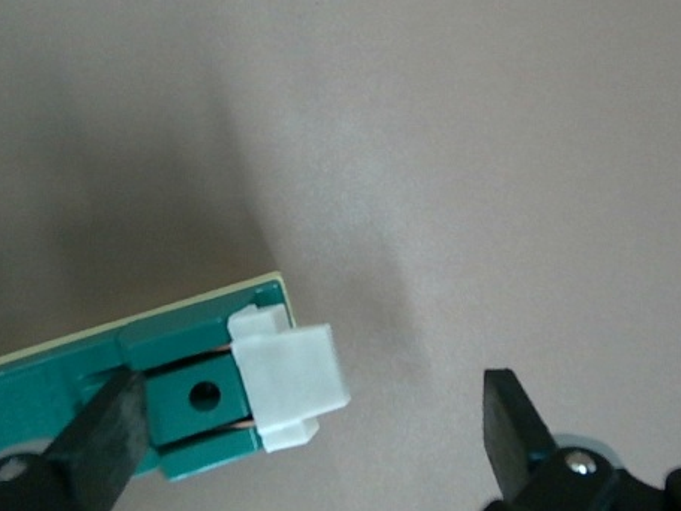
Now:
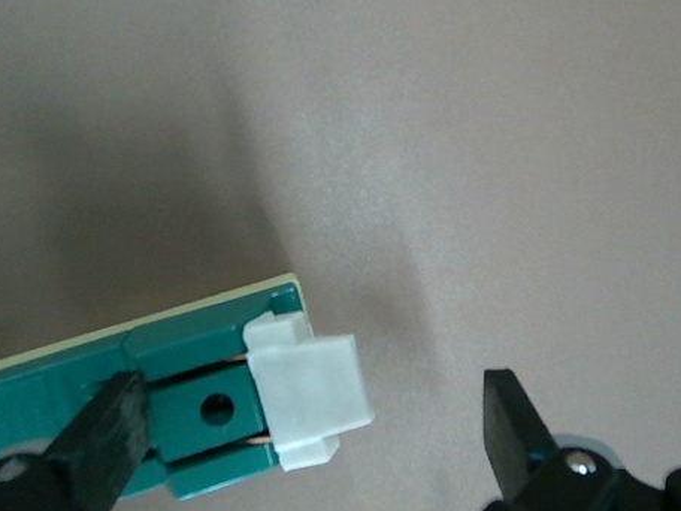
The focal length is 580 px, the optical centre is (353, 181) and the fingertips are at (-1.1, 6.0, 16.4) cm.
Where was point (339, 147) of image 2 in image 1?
[321, 152]
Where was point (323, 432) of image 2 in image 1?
[302, 415]
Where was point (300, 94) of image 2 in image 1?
[284, 103]
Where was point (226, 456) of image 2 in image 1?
[213, 440]
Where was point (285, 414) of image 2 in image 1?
[268, 399]
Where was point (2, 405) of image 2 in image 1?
[4, 396]
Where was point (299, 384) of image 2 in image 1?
[279, 371]
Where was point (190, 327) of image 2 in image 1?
[180, 321]
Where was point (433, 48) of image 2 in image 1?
[409, 58]
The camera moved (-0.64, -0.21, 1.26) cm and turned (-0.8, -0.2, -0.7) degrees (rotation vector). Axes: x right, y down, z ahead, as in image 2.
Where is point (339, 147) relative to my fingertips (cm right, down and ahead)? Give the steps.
Same point in image 1: (321, 152)
Lens distortion: small
Corrected for the turn = (321, 152) rotated by (0.8, 0.2, 0.7) degrees = (323, 144)
Shift in x = 323 - 339 = -16 px
Pixels from centre = 323 - 353 = -30 px
Depth = (focal length * move right - pixels from centre * move ahead) / shift = (580 * (-0.64) - (-30) * 1.26) / (-16) = (-371.2 - (-37.8)) / (-16) = -333.4 / (-16) = 20.8 cm
Right of the camera = (x - centre x) * depth / focal length = (339 - 353) * 20.8 / 580 = -0.5 cm
Down from the camera = (y - centre y) * depth / focal length = (147 - 181) * 20.8 / 580 = -1.2 cm
Offset = (right, down, depth) - fingertips = (-0.5, -1.2, 20.8) - (-1.1, 6.0, 16.4) = (0.6, -7.2, 4.4) cm
Between the fingers? no
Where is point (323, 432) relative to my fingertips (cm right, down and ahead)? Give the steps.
Same point in image 1: (302, 415)
Lens distortion: small
Corrected for the turn = (302, 415) rotated by (0.8, 0.2, 0.7) degrees = (302, 405)
Shift in y = 405 - 432 = -27 px
Pixels from centre = 405 - 181 = 224 px
Depth = (focal length * move down - pixels from centre * move ahead) / shift = (580 * (-0.21) - 224 * 1.26) / (-27) = (-121.8 - 282.24) / (-27) = -404.04 / (-27) = 15.0 cm
Right of the camera = (x - centre x) * depth / focal length = (323 - 353) * 15.0 / 580 = -0.8 cm
Down from the camera = (y - centre y) * depth / focal length = (432 - 181) * 15.0 / 580 = 6.5 cm
Offset = (right, down, depth) - fingertips = (-0.8, 6.5, 15.0) - (-1.1, 6.0, 16.4) = (0.3, 0.5, -1.4) cm
Between the fingers? yes
